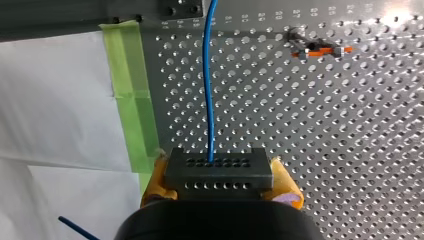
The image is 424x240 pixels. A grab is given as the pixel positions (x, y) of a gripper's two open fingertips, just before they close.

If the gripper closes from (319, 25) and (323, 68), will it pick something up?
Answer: Yes

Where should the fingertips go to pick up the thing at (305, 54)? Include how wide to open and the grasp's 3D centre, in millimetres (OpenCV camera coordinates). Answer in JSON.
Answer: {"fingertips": [[309, 28], [312, 67]], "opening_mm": 30, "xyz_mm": [77, -63, 239]}

